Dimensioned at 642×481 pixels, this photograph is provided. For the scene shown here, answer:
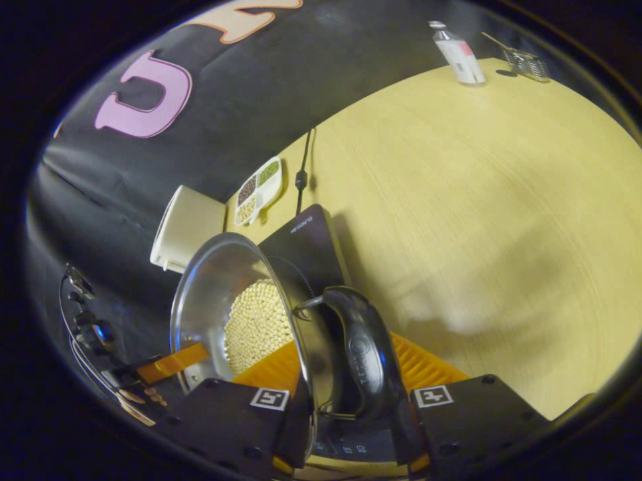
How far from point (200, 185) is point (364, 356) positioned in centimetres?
62.8

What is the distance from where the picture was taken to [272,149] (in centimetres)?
50.3

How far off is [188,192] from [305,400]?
0.611 m

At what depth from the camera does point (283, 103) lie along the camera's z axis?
1.273 feet

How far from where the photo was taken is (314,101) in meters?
0.398

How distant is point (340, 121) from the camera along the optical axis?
41.6 cm

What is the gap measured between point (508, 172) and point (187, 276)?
0.448 metres

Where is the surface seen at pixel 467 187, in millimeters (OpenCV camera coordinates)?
(161, -70, 192)

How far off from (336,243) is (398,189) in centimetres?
11.7

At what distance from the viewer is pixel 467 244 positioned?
17.4 centimetres

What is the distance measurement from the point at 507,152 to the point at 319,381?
32.0 cm

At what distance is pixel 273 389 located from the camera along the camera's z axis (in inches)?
2.72

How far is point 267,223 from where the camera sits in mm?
413

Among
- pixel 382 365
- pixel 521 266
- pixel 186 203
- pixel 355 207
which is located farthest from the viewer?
pixel 186 203

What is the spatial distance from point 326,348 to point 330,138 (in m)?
0.431

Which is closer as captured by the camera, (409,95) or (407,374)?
(407,374)

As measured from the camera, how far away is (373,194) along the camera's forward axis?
27.6 cm

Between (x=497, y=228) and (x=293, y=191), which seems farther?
(x=293, y=191)

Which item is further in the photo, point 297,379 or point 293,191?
point 293,191

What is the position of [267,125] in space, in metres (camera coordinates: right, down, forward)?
(-0.137, -0.310, 0.432)

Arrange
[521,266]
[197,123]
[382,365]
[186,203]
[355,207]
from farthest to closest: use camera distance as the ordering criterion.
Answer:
1. [186,203]
2. [197,123]
3. [355,207]
4. [521,266]
5. [382,365]

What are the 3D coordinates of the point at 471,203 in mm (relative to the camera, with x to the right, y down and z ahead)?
(158, -47, 184)

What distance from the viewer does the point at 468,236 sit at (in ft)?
0.578
